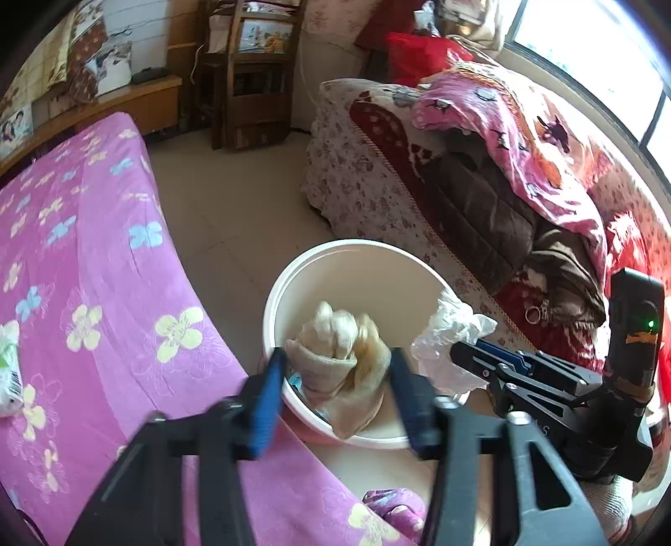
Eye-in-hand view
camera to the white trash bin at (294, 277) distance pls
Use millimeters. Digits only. 294
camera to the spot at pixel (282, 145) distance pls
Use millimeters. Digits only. 1200
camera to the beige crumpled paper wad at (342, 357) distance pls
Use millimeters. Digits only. 124
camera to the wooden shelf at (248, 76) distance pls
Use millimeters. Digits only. 910
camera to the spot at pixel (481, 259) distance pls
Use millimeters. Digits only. 427
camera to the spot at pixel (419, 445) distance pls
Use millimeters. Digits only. 64
